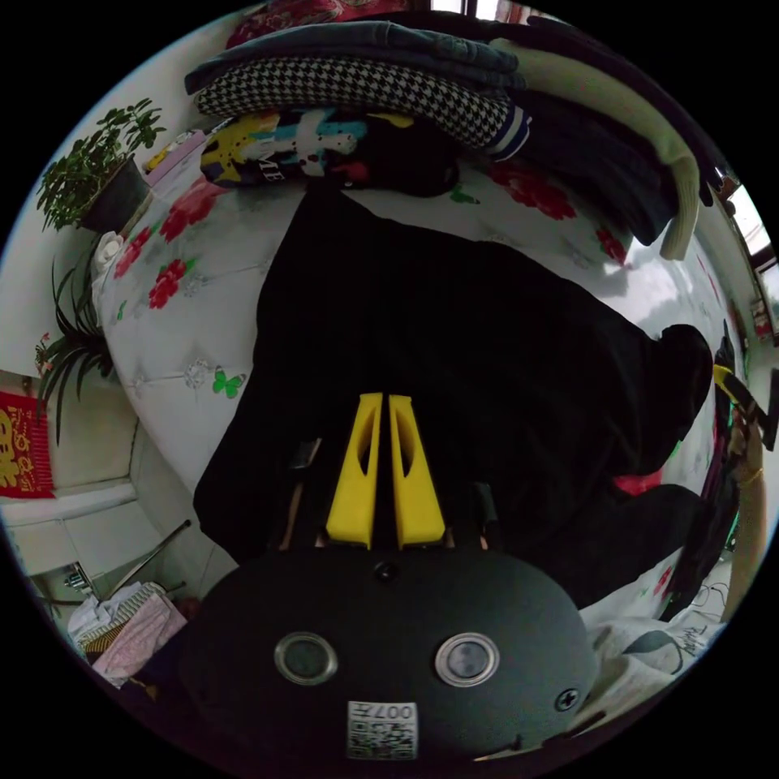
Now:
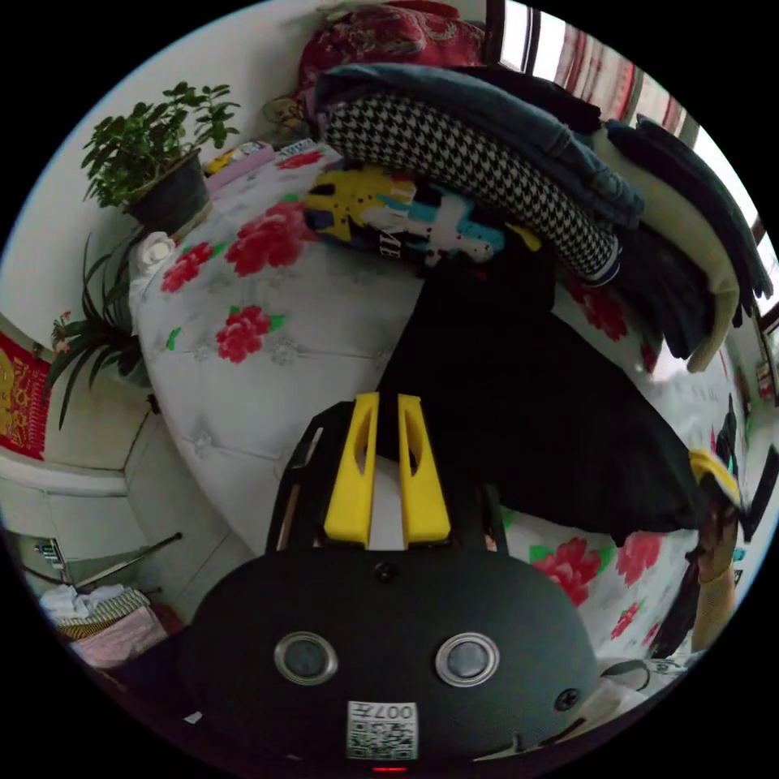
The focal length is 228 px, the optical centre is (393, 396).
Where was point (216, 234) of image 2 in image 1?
[154, 217]
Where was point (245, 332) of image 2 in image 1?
[168, 282]
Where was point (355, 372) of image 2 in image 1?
[243, 282]
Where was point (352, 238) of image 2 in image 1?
[241, 176]
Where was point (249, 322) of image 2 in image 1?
[171, 273]
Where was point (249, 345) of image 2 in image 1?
[170, 290]
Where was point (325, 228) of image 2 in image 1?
[219, 176]
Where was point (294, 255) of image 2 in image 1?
[207, 209]
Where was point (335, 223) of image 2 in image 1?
[224, 169]
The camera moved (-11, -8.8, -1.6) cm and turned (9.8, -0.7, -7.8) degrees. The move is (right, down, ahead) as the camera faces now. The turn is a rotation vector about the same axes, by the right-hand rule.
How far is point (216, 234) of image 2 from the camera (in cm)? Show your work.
Same point in image 1: (154, 217)
Lens distortion: too large to triangulate
Estimated depth ≈ 32.6 cm
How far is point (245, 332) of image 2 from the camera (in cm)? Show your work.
Same point in image 1: (168, 282)
Lens distortion: too large to triangulate
Estimated depth ≈ 26.0 cm
